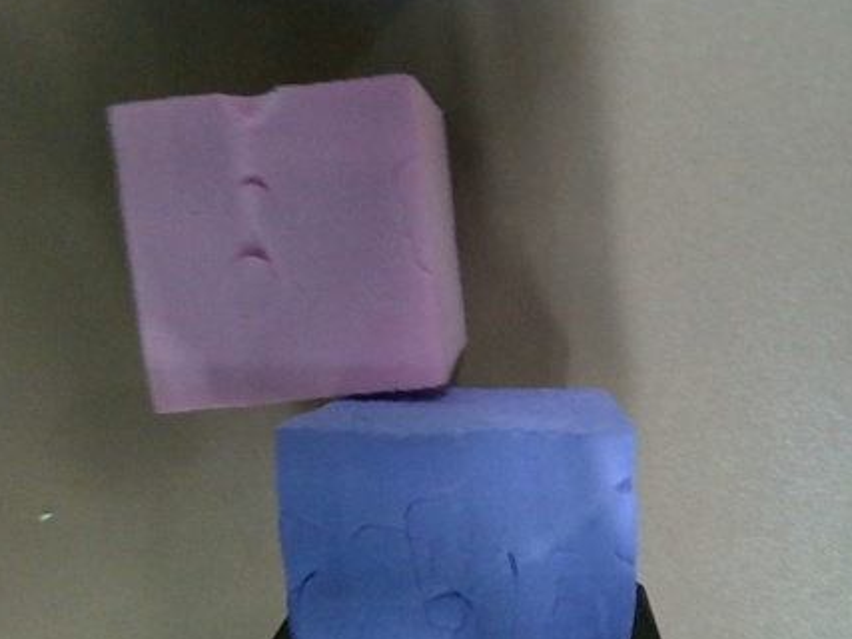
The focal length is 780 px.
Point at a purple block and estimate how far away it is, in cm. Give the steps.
Position in the image: (461, 526)
Endpoints: (290, 595), (633, 595)
Apparent size = 633 - 290 = 343 px
Physical size: about 5.5 cm
Depth = focal length * physical size / apparent size = 780 * 5.5 / 343 = 12.5 cm
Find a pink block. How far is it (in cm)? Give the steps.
Position in the image: (288, 212)
Endpoints: (273, 89), (305, 397)
Apparent size = sqrt((305 - 273)^2 + (397 - 89)^2) = 310 px
Physical size: about 6.0 cm
Depth = focal length * physical size / apparent size = 780 * 6.0 / 310 = 15.1 cm
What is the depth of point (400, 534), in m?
0.122
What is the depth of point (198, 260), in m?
0.152
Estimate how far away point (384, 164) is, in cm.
14.9
